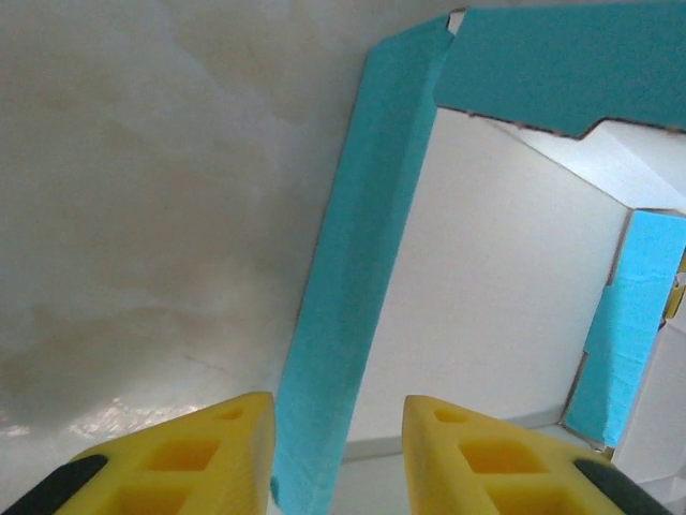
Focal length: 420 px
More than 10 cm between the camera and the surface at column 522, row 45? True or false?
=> false
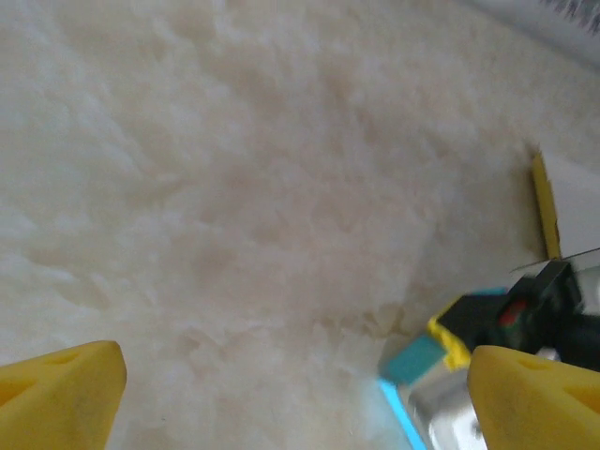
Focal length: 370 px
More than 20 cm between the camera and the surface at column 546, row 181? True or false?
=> true
